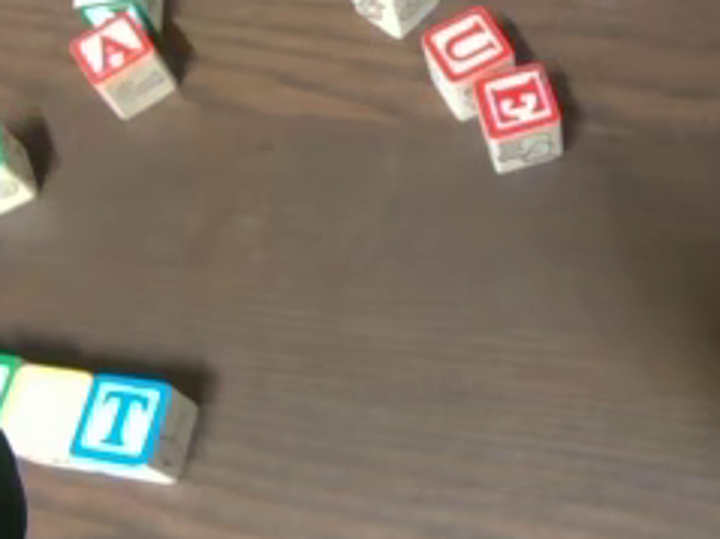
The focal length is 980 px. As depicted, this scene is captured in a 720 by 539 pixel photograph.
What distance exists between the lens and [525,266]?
392 mm

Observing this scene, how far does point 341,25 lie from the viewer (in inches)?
17.99

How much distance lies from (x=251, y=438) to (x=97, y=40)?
188 mm

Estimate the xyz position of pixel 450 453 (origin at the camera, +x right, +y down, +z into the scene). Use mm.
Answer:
(35, 67, 371)

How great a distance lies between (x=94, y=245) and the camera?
43.8 cm

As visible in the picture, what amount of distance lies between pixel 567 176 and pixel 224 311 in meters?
0.151

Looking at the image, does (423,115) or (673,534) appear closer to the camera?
(673,534)

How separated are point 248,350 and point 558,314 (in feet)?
0.405

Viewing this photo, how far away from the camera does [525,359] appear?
37.7 cm

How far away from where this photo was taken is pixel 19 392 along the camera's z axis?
383 millimetres

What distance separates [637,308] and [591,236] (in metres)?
0.035

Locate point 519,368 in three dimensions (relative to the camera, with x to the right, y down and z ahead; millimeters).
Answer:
(62, 37, 376)

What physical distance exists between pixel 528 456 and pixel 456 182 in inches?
4.66

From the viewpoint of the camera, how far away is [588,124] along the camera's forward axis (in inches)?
16.13

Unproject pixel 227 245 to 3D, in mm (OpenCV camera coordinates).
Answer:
(-53, -11, 424)

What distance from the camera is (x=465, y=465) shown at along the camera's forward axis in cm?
36.8

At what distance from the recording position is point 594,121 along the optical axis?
0.410 m

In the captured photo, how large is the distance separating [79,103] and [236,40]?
0.253 feet

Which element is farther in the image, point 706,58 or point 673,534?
point 706,58

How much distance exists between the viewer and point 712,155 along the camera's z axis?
0.391 meters
